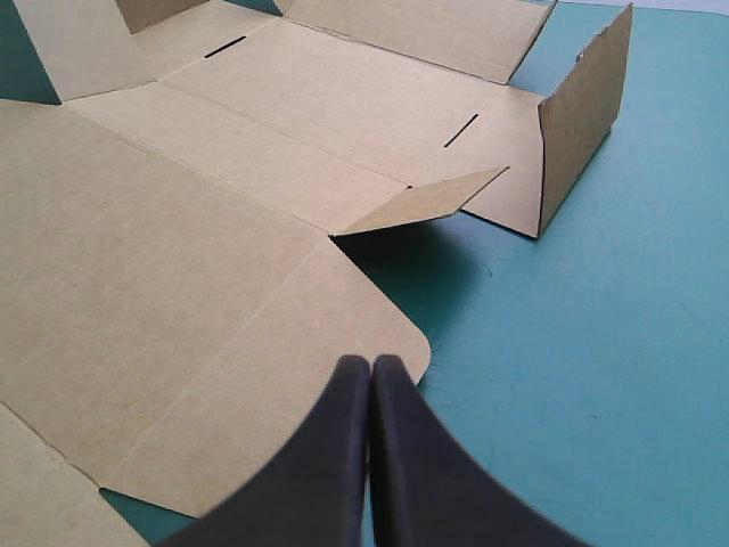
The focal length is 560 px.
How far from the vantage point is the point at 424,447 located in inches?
3.27

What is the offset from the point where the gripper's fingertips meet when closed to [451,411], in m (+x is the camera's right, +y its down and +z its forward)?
(0.045, 0.054, 0.173)

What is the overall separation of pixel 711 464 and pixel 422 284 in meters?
0.176

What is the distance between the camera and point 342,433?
86 millimetres

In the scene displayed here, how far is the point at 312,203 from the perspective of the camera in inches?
16.26

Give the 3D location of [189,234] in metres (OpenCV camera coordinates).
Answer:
(-0.119, -0.009, 0.387)

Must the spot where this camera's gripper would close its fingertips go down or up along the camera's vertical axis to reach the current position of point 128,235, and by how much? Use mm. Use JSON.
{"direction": "up", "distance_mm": 40}

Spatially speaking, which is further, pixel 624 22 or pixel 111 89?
pixel 111 89

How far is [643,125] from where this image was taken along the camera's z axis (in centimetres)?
49.5

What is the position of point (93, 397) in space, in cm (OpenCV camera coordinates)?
(-14.1, 7.9, 29.8)

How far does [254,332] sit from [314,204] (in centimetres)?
11.9

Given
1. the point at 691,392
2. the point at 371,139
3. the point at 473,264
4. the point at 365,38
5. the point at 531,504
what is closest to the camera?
the point at 531,504

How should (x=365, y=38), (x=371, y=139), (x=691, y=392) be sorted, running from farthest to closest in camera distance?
(x=365, y=38)
(x=371, y=139)
(x=691, y=392)

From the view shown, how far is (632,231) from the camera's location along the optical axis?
1.303 feet

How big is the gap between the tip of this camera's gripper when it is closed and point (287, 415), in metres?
0.181

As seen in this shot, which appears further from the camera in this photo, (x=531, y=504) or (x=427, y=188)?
(x=427, y=188)

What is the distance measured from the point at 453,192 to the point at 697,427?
18.1cm

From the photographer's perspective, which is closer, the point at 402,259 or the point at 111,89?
the point at 402,259

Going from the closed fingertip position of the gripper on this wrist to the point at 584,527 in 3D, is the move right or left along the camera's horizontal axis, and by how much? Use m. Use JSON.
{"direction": "right", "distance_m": 0.099}

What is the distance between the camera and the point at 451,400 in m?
0.300

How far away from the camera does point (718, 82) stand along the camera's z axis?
55.2cm

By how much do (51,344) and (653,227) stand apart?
0.396 meters

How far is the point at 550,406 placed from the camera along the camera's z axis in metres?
0.300

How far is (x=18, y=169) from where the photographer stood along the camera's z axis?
43.8 cm

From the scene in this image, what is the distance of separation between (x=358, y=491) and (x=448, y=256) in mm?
311

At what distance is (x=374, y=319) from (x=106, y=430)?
15.3 centimetres

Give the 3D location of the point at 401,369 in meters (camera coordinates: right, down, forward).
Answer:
(0.008, 0.024, 0.111)
